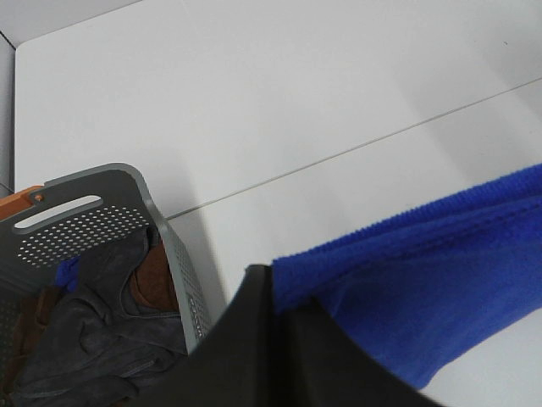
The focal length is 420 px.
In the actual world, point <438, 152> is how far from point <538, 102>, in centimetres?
Roughly 19.0 centimetres
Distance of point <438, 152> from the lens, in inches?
Roughly 26.3 inches
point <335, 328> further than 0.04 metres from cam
Yes
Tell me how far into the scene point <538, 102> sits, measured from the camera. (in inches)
Roughly 27.1 inches
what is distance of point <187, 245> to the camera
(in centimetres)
Roughly 65.3 centimetres
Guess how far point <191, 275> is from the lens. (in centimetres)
Roughly 56.6 centimetres
